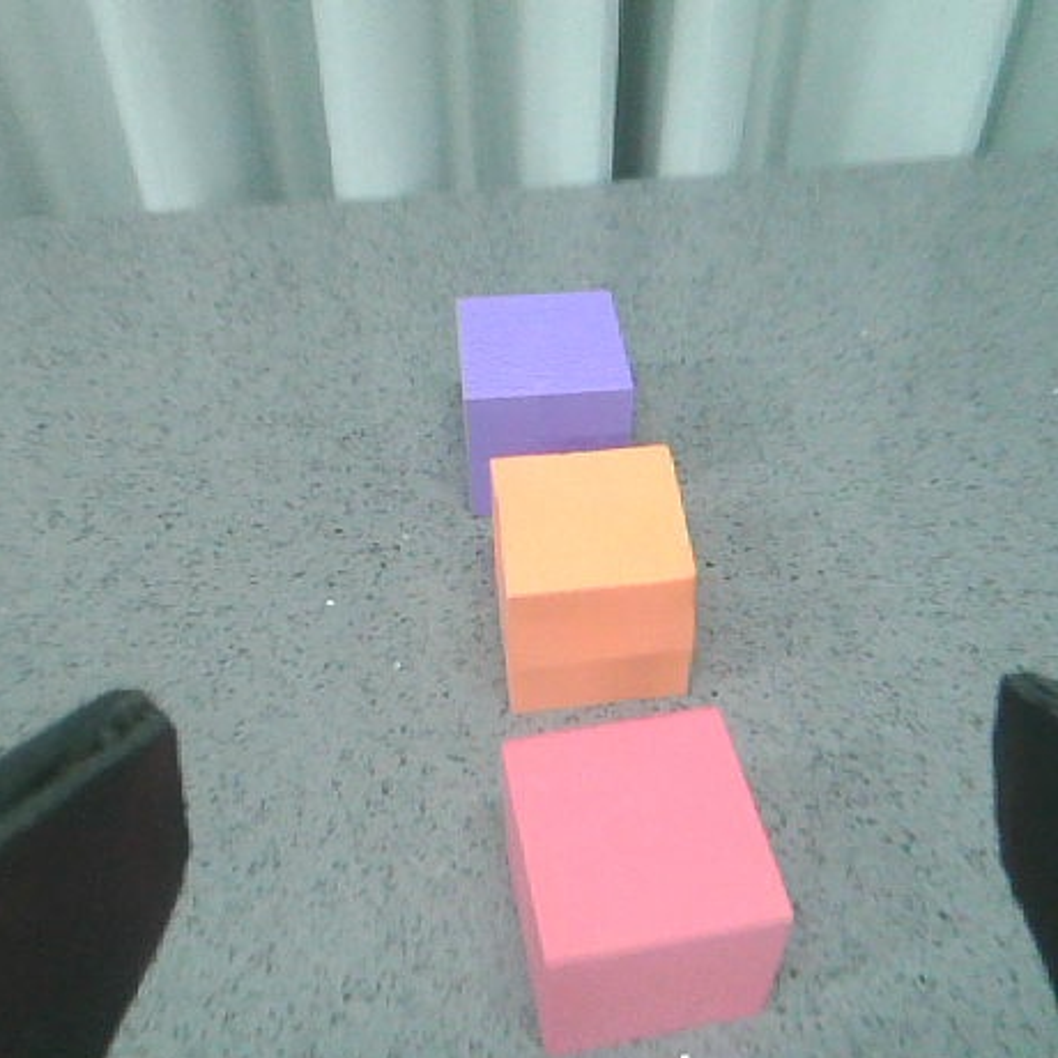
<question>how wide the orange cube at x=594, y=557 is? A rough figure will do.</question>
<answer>6 centimetres</answer>
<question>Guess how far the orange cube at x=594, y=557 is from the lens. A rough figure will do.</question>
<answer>34 centimetres</answer>
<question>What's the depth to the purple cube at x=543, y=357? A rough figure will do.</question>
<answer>41 centimetres</answer>
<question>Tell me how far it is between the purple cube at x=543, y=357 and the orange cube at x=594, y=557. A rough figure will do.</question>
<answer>10 centimetres</answer>
